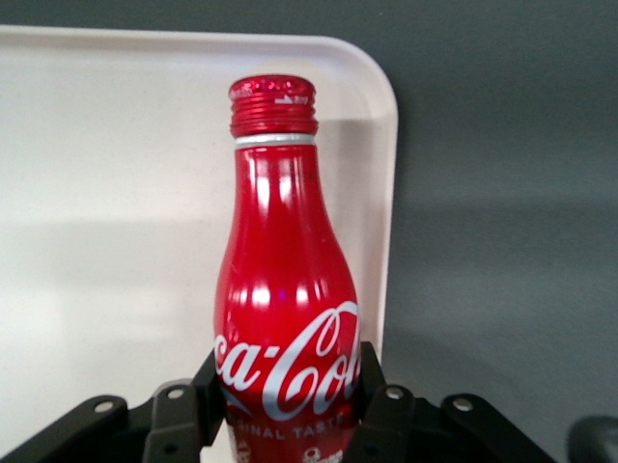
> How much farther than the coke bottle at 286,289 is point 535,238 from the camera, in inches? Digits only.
2.6
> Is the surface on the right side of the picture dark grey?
Yes, the surface on the right is dark grey.
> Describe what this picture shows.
A red Coca-Cola bottle with a red cap is between the black jaws of a gripper, with a pale tray and a dark grey surface behind it.
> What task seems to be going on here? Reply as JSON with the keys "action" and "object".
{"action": "grasping", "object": "red Coca-Cola bottle"}
